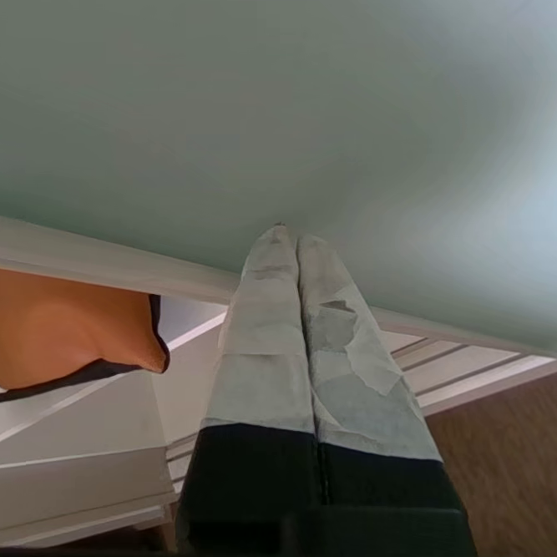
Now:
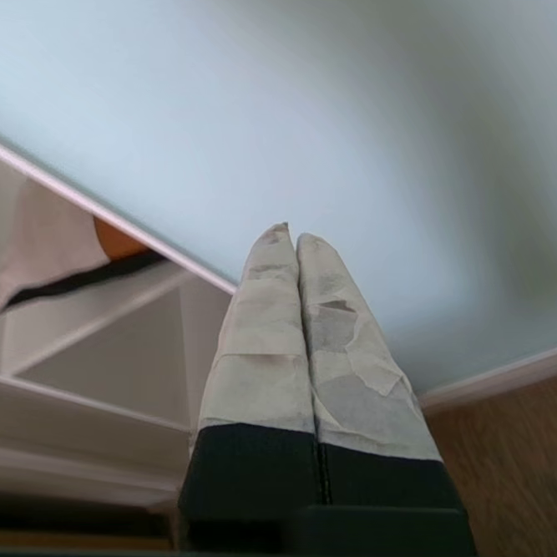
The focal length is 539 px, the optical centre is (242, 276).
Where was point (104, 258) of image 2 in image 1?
out of view
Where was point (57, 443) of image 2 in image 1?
[14, 523]
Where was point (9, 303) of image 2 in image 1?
out of view
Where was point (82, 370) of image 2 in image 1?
[29, 431]
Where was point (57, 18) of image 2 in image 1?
out of view
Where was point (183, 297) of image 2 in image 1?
hidden
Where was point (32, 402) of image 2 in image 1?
out of view
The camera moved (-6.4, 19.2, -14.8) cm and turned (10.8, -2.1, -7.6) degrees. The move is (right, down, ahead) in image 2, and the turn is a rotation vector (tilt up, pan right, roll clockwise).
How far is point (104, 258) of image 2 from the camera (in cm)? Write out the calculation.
Match in image 1: out of view, so can't triangulate
Depth by eye ≈ 63.9 cm
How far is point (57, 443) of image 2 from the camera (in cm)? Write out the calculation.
Match in image 1: (14, 523)
Lens distortion: small
Without the rotation = (14, 523) rotated by (-10.8, 2.1, 7.6) degrees = (-26, 617)
Disparity in y = 617 - 443 = 174 px
Pixels from centre = 617 - 276 = 341 px
Depth = (focal length * move down - pixels from centre * move ahead) / disparity = (539 * 19.2 - 341 * (-14.8)) / 174 = (10348.8 - (-5046.8)) / 174 = 15395.6 / 174 = 88.5 cm
